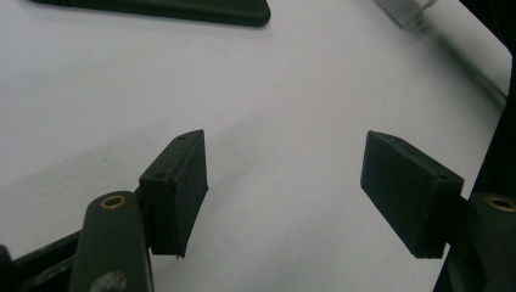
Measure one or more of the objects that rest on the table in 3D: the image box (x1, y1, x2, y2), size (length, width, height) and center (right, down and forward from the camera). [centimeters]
- black plastic object: [140, 130, 208, 257]; [5.2, 2.4, 5.4]; [-3.4, 1.8, 11.2] cm

